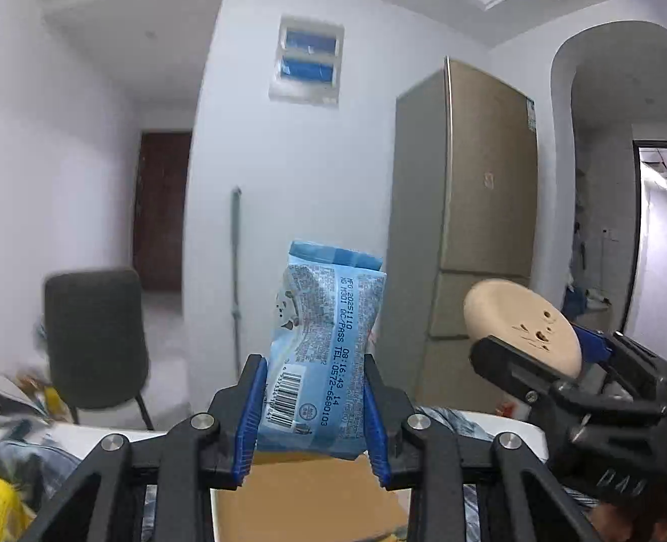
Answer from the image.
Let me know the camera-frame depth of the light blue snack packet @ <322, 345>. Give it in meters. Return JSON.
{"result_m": 0.109}
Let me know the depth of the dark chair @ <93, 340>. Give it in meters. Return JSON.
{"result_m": 0.757}
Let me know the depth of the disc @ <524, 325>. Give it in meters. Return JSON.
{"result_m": 0.146}
